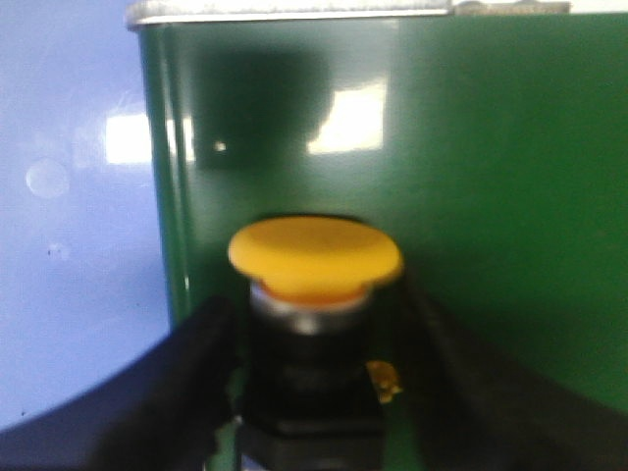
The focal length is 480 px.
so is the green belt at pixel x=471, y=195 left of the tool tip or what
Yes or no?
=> no
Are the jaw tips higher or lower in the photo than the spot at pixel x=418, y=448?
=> higher
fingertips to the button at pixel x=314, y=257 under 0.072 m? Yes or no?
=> yes
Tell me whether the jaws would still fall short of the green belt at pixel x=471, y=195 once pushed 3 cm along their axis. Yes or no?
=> no
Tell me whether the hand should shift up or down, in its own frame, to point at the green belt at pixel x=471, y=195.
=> up
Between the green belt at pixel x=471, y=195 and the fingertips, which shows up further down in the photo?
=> the fingertips
